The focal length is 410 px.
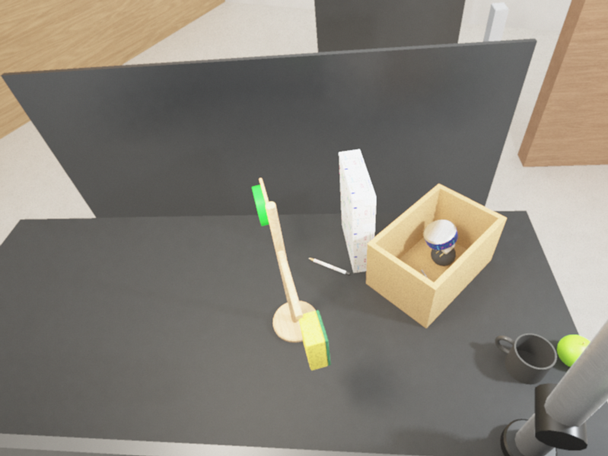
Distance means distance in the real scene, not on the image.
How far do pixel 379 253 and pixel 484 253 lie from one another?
289 mm

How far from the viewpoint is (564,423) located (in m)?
0.637

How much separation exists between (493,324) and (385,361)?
0.956ft

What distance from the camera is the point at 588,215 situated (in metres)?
2.011

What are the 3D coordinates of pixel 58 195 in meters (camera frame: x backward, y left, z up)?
(-2.540, 1.537, 0.205)

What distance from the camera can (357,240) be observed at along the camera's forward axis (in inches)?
41.69

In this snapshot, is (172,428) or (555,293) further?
(555,293)

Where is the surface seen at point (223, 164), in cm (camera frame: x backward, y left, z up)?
(-162.4, 32.2, 25.6)

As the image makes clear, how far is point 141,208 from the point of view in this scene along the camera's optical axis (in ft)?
6.077

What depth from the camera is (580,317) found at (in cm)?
164.8

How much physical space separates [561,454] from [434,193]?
0.644 m

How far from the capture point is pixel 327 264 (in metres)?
1.180

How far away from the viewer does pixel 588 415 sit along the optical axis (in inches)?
23.67

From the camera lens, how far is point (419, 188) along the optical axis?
164.2 centimetres

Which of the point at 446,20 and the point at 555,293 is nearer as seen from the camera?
the point at 555,293

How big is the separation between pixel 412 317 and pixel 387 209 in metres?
0.768

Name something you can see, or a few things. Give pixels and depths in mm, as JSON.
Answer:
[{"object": "ball", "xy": [444, 258], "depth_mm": 1099}, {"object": "can", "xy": [440, 234], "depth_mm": 1070}, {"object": "sponge", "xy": [315, 340], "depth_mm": 713}]

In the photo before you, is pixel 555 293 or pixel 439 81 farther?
pixel 439 81
